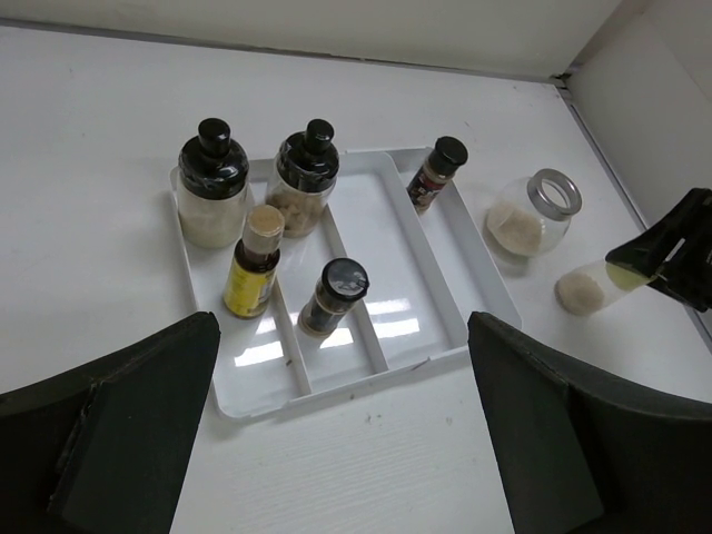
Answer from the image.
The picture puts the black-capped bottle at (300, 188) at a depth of 41.0 cm.
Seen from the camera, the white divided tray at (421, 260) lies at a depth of 52.2 cm.
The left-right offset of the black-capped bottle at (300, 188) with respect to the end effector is 4.8 cm left.
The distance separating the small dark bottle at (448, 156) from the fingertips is 37.4 cm.
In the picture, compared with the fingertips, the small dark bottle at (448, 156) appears higher.
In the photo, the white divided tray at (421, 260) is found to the right of the gripper.
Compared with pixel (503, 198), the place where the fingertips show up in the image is lower.
